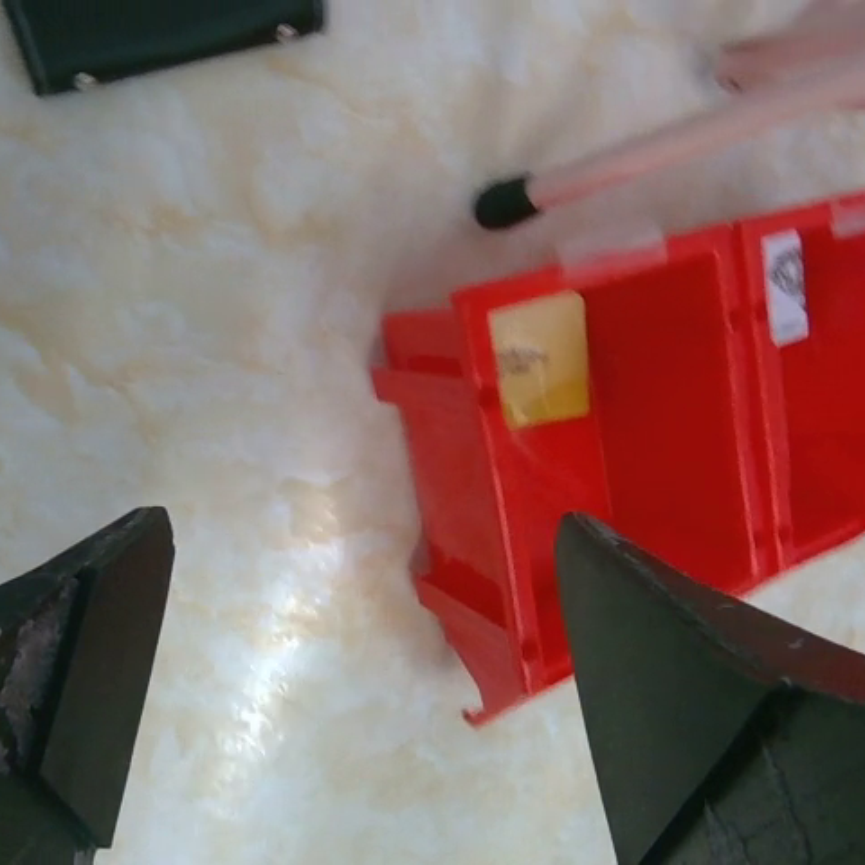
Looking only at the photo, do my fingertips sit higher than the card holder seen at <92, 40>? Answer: No
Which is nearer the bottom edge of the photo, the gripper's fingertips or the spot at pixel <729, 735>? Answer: The spot at pixel <729, 735>
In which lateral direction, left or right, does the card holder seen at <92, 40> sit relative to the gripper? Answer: Left
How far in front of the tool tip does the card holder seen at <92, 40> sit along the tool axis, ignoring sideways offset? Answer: 17.6 centimetres
